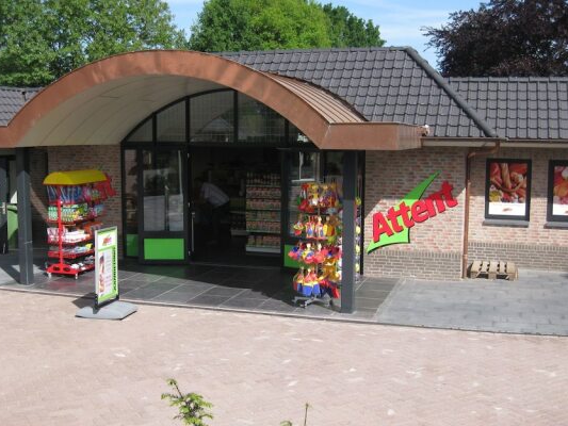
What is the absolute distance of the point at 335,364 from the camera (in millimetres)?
8793

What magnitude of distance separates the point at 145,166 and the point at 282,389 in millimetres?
7856

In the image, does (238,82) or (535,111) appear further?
(535,111)

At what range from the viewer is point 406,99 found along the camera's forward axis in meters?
13.7

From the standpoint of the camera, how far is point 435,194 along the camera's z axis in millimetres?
13524

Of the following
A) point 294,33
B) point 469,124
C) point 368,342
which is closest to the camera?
point 368,342

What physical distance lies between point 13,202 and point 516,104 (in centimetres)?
1165

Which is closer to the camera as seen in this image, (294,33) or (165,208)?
(165,208)

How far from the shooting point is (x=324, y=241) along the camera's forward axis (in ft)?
37.0

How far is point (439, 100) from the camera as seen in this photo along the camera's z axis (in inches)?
533

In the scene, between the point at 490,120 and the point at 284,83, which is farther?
the point at 490,120

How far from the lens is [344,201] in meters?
10.7

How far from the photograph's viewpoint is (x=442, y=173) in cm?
1348

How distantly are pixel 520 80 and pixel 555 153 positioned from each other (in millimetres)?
1737

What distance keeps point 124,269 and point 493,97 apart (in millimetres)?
8261

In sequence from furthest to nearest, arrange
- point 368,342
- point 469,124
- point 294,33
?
point 294,33, point 469,124, point 368,342

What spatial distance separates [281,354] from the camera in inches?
362

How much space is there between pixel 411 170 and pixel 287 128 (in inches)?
101

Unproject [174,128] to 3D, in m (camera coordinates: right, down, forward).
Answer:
(-2.28, -1.76, 14.51)

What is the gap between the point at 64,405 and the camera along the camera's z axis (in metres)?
7.57

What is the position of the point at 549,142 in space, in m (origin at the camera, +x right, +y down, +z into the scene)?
(4.88, -1.30, 12.87)

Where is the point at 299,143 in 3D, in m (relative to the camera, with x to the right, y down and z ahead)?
(0.32, -1.38, 13.78)

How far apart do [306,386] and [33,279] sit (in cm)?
728
